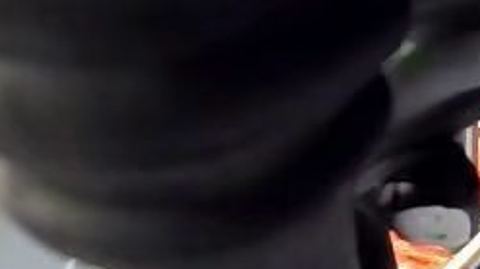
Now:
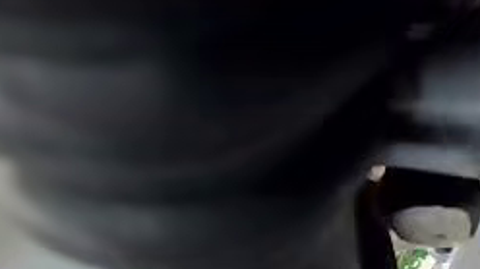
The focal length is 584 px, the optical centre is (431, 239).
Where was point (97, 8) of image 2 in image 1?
on the gripper
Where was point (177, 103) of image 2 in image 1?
on the gripper
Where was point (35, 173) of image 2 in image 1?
on the gripper
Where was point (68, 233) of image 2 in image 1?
on the gripper
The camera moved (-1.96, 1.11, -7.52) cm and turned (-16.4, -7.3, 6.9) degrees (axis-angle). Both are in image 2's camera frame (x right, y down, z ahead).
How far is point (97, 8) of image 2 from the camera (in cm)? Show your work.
In image 1: it moves with the camera, so can't triangulate
Depth by eye ~ 4.5 cm
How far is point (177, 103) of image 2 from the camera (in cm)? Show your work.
In image 1: it moves with the camera, so can't triangulate
Depth by eye ~ 5.1 cm
